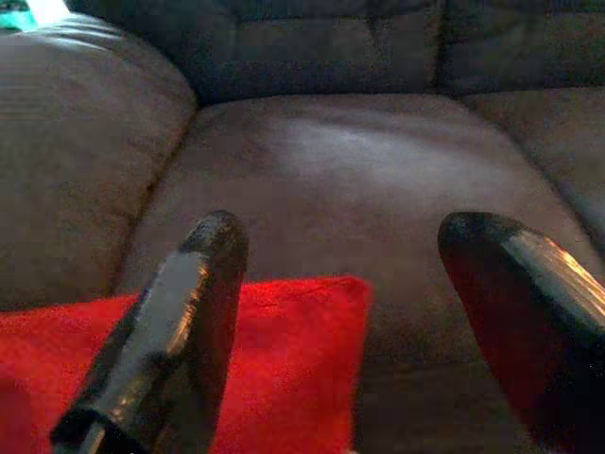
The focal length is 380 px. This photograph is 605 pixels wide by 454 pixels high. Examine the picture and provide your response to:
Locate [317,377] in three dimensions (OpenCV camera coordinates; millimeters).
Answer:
(10, 103, 248)

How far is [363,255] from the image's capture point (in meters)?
0.343

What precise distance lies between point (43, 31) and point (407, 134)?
0.519 metres

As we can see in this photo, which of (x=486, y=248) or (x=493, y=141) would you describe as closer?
(x=486, y=248)

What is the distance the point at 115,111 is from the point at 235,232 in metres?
0.403

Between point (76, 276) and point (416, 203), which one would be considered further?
point (416, 203)

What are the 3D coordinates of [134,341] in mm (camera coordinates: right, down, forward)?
(-24, 18, 55)

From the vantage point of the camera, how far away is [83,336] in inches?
9.11

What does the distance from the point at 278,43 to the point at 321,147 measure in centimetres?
27.1

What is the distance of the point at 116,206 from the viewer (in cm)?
35.5

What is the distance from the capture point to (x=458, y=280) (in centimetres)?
9.2

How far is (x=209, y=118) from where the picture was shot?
1.920ft

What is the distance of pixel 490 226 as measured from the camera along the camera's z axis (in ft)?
0.261

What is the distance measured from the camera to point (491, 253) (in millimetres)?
76

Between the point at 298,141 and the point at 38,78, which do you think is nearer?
the point at 38,78

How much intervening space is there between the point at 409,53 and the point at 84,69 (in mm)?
512

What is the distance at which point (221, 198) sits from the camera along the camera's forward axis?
0.401 metres
